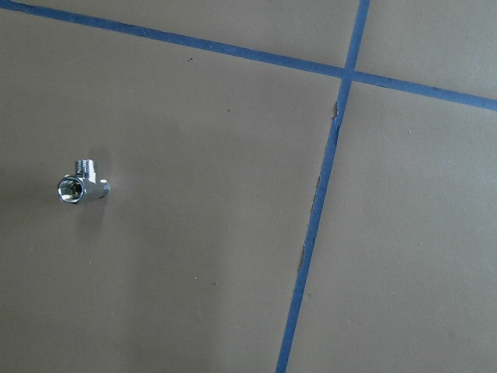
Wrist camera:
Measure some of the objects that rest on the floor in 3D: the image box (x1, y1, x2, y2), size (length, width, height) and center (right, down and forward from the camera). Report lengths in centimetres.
1. chrome metal pipe fitting: [57, 159, 110, 204], [3.9, 2.8, 5.3], [-15.5, -0.5, 34.6] cm

